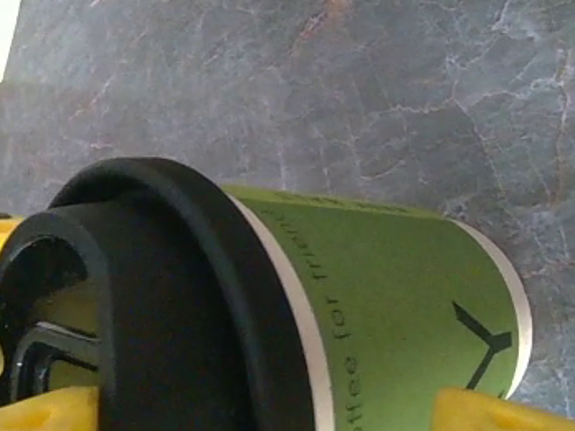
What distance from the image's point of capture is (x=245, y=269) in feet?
0.322

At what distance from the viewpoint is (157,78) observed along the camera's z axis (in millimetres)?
303

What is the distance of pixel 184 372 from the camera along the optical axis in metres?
0.091

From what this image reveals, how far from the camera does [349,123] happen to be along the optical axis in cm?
22.1

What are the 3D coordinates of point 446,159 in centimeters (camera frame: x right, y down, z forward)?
(4.8, -1.7, 19.5)

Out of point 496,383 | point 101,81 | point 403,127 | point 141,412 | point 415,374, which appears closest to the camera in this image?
point 141,412

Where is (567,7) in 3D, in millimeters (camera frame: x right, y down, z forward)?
(73, -54, 167)

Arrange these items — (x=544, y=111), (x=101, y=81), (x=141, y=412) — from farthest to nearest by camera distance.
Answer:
(x=101, y=81), (x=544, y=111), (x=141, y=412)

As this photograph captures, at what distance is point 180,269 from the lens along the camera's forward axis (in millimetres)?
100

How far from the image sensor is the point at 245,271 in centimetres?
9.8

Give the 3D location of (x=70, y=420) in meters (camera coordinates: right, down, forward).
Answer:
(-0.027, 0.025, 0.080)

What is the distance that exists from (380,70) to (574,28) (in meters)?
0.062

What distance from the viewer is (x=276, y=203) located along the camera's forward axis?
4.90 inches

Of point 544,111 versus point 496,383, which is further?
point 544,111

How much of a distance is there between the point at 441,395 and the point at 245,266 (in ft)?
0.109

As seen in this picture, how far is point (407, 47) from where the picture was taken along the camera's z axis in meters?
0.203

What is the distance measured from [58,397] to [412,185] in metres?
0.141

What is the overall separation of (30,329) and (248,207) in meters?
0.049

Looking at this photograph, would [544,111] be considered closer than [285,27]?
Yes

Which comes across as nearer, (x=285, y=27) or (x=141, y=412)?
(x=141, y=412)

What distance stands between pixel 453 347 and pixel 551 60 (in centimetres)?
8.5

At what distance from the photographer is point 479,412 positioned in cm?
8.3

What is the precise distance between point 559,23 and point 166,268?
0.128 meters
